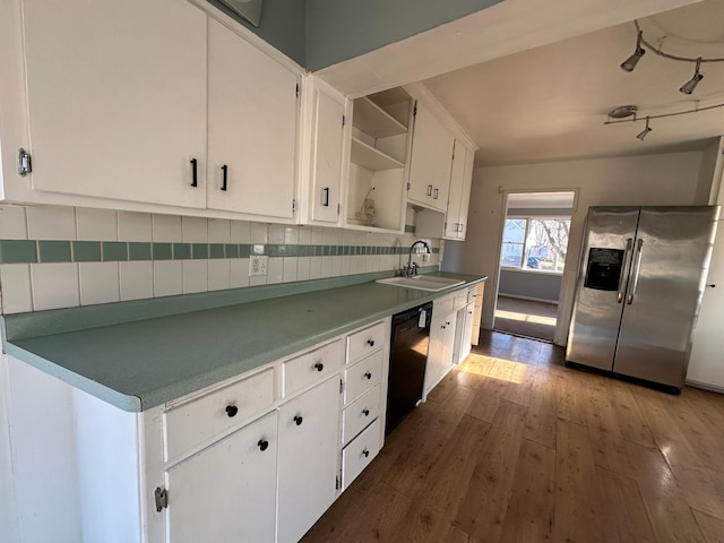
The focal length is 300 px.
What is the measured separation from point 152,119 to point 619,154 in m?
4.52

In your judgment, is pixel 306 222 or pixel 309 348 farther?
pixel 306 222

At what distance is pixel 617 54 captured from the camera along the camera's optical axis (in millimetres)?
1705

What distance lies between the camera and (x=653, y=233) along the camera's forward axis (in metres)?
2.83

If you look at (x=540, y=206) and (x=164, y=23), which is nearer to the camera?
(x=164, y=23)

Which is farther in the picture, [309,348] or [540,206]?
[540,206]

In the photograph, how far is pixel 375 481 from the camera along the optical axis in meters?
1.61

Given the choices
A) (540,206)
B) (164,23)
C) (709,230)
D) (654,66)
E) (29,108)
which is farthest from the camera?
(540,206)

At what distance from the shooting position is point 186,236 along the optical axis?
1.25 m

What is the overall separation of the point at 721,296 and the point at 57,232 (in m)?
4.69

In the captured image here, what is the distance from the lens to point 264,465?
0.97 m

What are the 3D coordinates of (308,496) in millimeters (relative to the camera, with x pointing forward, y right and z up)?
(1203, -215, -898)

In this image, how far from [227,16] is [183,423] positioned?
1.30 meters

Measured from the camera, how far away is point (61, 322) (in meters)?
0.93

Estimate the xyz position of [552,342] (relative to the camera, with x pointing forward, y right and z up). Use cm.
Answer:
(409, 259, -96)

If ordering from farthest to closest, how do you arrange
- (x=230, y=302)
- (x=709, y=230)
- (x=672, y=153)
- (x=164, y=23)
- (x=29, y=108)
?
(x=672, y=153) → (x=709, y=230) → (x=230, y=302) → (x=164, y=23) → (x=29, y=108)

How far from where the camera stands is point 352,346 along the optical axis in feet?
4.41

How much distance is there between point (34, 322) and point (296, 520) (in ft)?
3.64

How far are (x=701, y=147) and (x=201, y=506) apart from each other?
4.94m

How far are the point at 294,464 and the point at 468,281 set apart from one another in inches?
95.8

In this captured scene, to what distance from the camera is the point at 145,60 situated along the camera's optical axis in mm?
859

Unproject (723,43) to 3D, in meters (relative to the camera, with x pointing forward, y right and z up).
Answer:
(1.57, 1.88, 1.19)

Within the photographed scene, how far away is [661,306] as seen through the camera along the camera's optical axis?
284 centimetres
